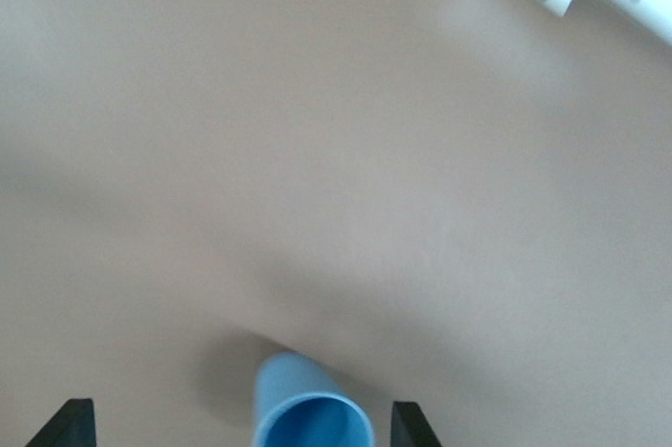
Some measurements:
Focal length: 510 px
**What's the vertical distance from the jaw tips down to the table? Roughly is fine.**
25cm

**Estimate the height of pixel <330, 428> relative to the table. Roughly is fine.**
4cm

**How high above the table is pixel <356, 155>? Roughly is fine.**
0cm

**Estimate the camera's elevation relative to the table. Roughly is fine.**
40cm

